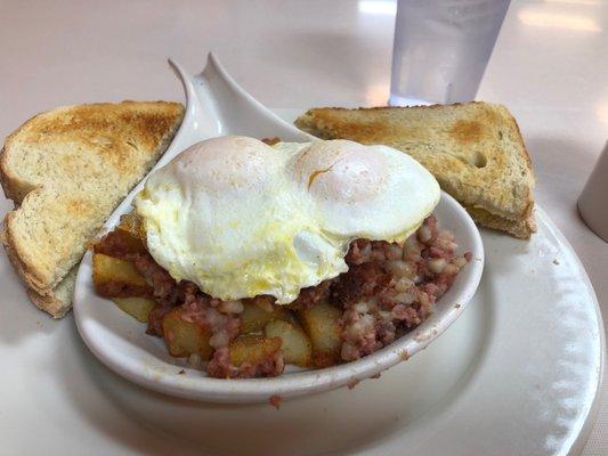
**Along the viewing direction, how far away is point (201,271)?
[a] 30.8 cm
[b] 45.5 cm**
[a]

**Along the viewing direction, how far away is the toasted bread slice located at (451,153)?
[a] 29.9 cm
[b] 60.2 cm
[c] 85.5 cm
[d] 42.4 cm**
[d]

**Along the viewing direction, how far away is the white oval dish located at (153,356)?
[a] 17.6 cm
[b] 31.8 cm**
[b]

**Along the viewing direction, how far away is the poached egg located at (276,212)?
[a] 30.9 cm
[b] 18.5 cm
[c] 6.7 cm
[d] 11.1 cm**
[a]

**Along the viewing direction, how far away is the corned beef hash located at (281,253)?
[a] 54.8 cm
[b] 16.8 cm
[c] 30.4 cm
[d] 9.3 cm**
[c]

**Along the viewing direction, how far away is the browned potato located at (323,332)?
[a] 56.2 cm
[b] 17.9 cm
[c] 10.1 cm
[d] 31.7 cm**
[d]

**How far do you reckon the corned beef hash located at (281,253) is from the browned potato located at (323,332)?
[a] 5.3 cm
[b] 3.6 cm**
[b]

